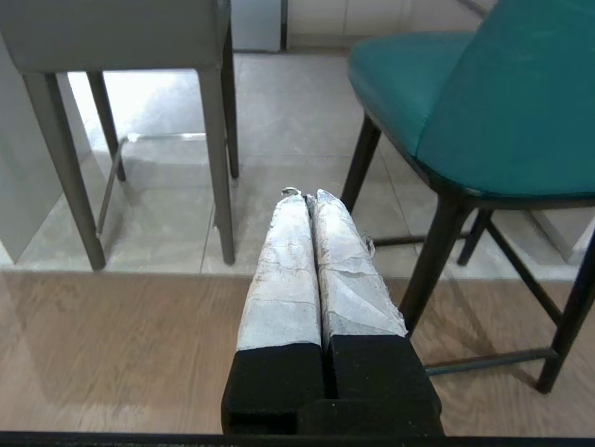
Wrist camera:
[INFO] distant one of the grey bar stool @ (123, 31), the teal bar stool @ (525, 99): the grey bar stool
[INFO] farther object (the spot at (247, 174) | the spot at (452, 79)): the spot at (247, 174)
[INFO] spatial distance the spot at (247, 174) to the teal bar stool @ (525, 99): 1124 mm
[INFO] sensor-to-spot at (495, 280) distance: 1119 mm
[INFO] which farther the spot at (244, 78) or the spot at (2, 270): the spot at (244, 78)
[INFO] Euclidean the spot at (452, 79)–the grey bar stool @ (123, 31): 562 mm
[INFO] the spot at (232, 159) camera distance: 1354 mm
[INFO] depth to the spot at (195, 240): 1163 mm
